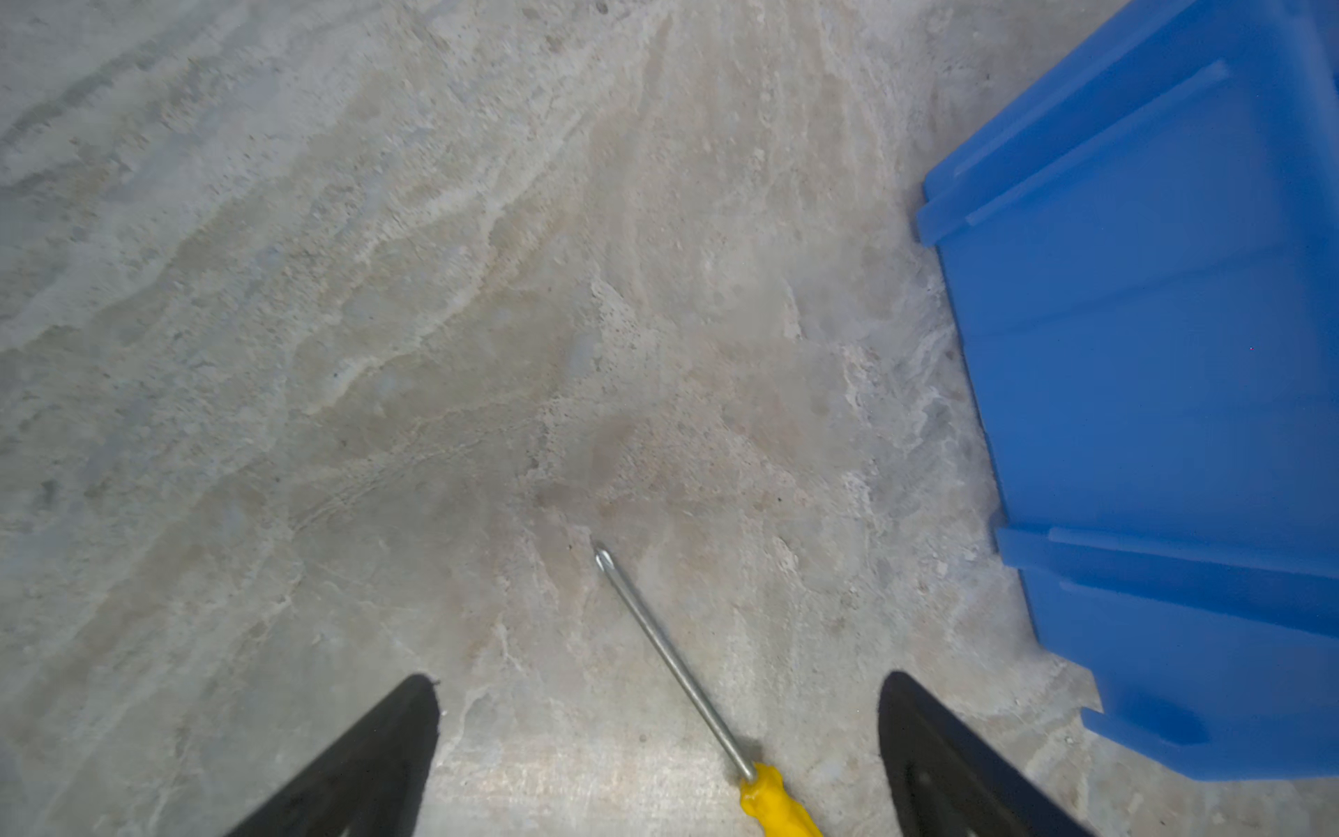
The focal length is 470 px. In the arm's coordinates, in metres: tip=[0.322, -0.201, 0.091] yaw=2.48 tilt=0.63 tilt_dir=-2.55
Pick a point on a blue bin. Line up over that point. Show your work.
Blue bin: pixel (1127, 219)
Going straight down, the gripper lands at: (608, 603)
Error right in the picture ≈ 0.144 m
Error up in the picture ≈ 0.112 m
Picture right, in the arm's axes = (cos(yaw), sin(yaw)) = (cos(2.48), sin(2.48)) = (-0.789, 0.614)
Picture up, in the arm's axes = (-sin(yaw), cos(yaw)) = (-0.614, -0.789)
Move = error right * picture right + error up * picture up = 0.144 * (-0.789, 0.614) + 0.112 * (-0.614, -0.789) = (-0.182, 0.000) m
New position = tip + move = (0.322, -0.201) + (-0.182, 0.000) = (0.140, -0.201) m
Length of the move = sqrt((-0.182)^2 + 0.000^2) = 0.182 m
Lined up to begin with (within 0.02 m)? 0.182 >= 0.02, so no
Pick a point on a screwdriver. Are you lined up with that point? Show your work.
Screwdriver: pixel (764, 800)
Going straight down, the gripper lands at: (608, 603)
Error right in the picture ≈ 0.055 m
Error up in the picture ≈ -0.065 m
Picture right, in the arm's axes = (cos(yaw), sin(yaw)) = (cos(2.48), sin(2.48)) = (-0.789, 0.614)
Picture up, in the arm's axes = (-sin(yaw), cos(yaw)) = (-0.614, -0.789)
Move = error right * picture right + error up * picture up = 0.055 * (-0.789, 0.614) + (-0.065) * (-0.614, -0.789) = (-0.003, 0.085) m
New position = tip + move = (0.322, -0.201) + (-0.003, 0.085) = (0.319, -0.116) m
Length of the move = sqrt((-0.003)^2 + 0.085^2) = 0.085 m
Lined up (within 0.02 m)? 0.085 >= 0.02, so no
